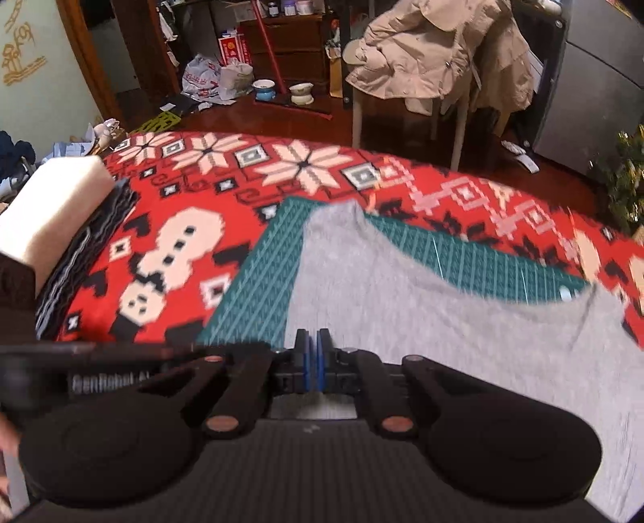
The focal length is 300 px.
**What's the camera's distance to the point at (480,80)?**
24.4 in or so.

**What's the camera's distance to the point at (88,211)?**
9.2 in or so.

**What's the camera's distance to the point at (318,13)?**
43.5 in or so.

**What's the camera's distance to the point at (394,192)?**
10.5 in or so.

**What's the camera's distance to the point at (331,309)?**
7.4 in or so.

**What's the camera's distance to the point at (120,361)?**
3.8 in or so.

